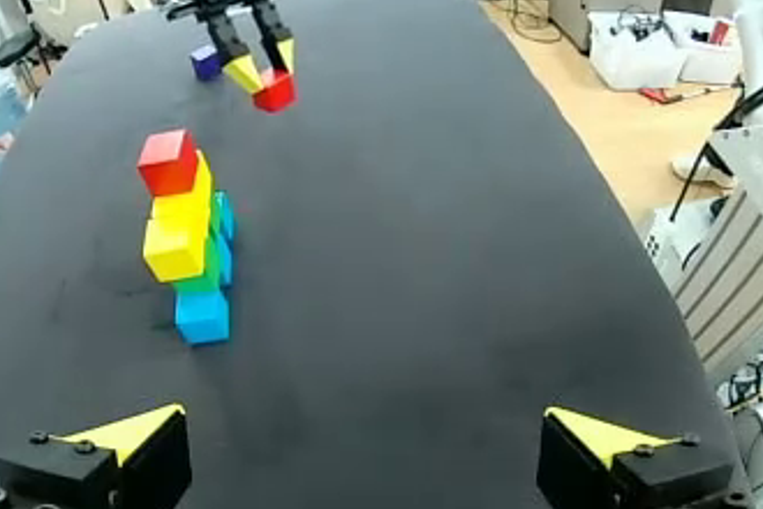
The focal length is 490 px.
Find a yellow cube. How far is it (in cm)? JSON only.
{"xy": [172, 248], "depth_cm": 28.0}
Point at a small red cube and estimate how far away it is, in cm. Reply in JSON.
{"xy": [276, 93], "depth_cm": 44.3}
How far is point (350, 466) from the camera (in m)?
0.275
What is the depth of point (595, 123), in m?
1.604
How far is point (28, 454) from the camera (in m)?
0.064
